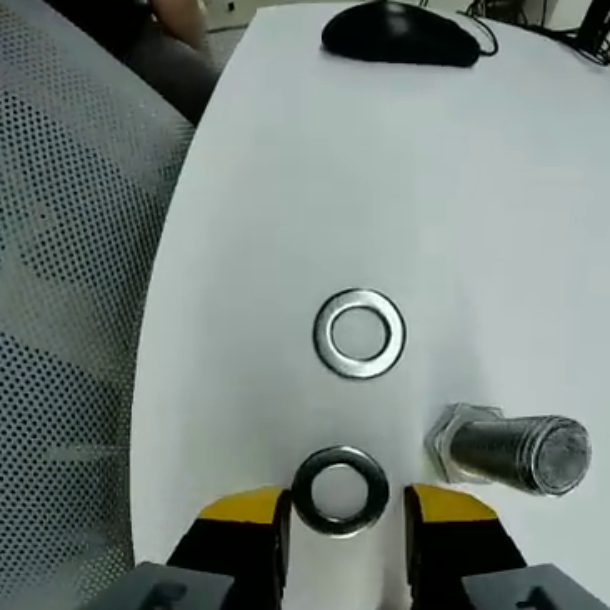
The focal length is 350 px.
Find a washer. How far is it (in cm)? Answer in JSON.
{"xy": [345, 365], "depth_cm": 13.5}
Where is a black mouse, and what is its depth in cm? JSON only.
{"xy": [370, 32], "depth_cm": 16.9}
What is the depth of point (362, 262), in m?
0.148
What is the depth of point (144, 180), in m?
0.164
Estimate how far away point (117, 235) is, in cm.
15.6
